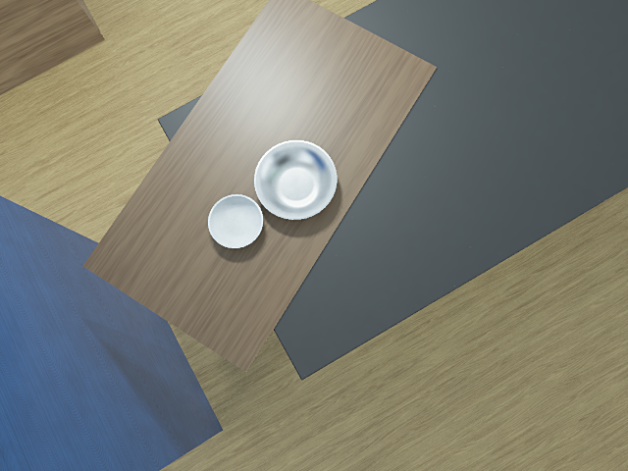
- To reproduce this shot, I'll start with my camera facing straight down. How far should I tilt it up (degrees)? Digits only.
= 12
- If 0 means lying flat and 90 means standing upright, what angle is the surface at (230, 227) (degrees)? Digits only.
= 1
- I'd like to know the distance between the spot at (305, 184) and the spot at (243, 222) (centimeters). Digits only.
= 13.8
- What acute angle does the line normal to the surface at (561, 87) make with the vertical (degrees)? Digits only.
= 0
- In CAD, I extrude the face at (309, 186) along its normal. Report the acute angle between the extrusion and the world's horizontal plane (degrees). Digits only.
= 90
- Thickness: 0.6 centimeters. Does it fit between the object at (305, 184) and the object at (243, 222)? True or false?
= True
